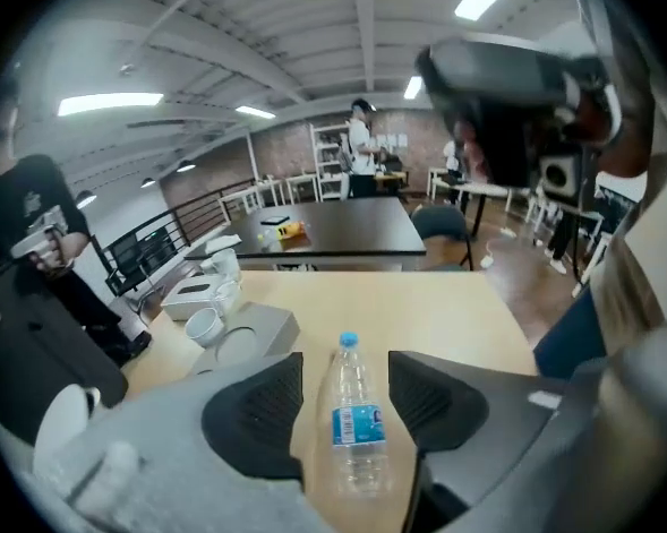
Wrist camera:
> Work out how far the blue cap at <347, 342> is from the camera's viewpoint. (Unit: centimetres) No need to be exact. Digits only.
27
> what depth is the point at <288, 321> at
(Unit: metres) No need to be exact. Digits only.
0.30
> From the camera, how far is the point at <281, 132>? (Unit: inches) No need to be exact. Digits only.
163
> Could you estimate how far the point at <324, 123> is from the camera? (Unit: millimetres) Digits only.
3893
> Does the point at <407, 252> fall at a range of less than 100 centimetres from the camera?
yes
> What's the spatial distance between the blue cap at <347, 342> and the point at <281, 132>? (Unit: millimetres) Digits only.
5759
